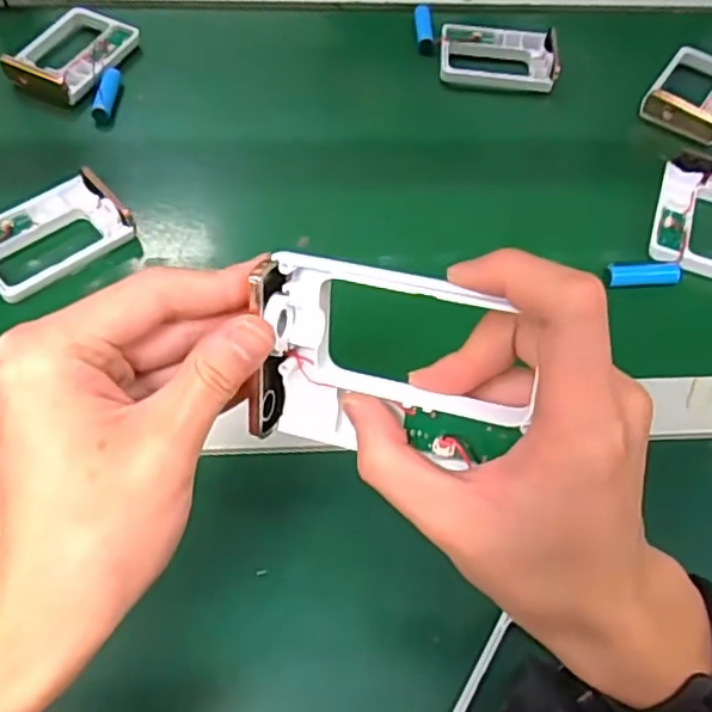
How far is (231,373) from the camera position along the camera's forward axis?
8.76 inches

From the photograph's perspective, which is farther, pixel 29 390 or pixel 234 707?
pixel 234 707

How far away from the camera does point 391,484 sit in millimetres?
226

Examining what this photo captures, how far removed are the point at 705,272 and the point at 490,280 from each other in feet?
1.21

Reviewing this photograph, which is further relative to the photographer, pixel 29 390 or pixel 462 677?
pixel 462 677

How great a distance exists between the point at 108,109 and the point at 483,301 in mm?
455

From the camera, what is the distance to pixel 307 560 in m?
0.37

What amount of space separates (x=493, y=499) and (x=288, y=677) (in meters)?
0.20

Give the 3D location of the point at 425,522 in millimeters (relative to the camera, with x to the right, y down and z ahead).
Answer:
(22, 53, 224)

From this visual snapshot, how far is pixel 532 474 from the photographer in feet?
0.67

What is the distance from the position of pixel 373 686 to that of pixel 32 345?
247 mm

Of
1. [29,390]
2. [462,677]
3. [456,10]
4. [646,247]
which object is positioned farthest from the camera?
[456,10]

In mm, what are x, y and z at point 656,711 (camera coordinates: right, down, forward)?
(100, 118, 235)

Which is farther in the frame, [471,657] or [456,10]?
[456,10]

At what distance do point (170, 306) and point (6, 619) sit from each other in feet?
0.33

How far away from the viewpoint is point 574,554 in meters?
0.21

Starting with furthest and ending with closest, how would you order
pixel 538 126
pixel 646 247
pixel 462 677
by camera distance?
pixel 538 126
pixel 646 247
pixel 462 677

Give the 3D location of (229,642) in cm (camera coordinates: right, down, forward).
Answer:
(-6.4, 14.5, 35.9)

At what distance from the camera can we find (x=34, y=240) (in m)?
0.49

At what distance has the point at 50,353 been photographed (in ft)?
0.65

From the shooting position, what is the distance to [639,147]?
0.58 meters

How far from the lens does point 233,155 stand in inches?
21.69

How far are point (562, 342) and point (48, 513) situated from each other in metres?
0.15
